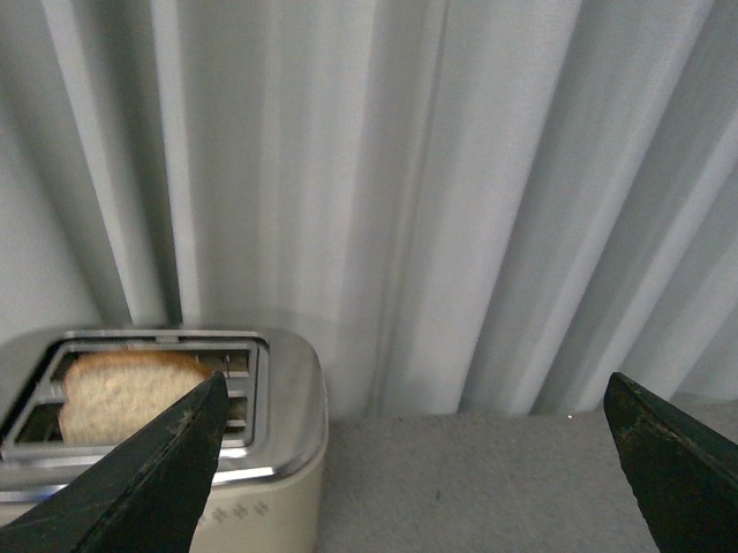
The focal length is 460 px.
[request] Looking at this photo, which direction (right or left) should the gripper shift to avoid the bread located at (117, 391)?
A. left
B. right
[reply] B
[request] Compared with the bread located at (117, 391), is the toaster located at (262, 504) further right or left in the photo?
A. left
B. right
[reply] B
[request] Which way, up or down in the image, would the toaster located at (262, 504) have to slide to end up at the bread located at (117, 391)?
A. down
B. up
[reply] B
